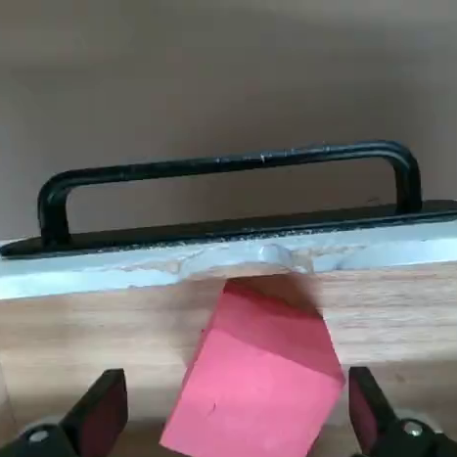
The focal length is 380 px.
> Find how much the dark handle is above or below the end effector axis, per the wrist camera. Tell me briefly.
Estimate: 7.3 centimetres up.
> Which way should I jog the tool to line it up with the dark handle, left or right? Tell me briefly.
Looks like left.
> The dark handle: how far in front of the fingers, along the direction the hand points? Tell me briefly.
Looks like 1.6 centimetres.
